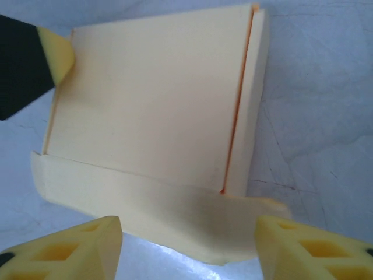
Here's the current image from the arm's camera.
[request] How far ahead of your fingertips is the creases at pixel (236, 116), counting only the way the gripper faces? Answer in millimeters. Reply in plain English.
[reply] Projected onto the approach axis, the distance from the fingertips to the creases at pixel (236, 116) comes to 41mm.
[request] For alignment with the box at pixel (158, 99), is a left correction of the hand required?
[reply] yes
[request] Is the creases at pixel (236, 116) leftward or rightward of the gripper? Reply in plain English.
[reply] Relative to my fingers, the creases at pixel (236, 116) is on my right.
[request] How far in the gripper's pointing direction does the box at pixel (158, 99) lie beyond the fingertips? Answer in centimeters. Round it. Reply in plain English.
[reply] Along the tool axis, the box at pixel (158, 99) sits beyond the tool tip by 7cm.
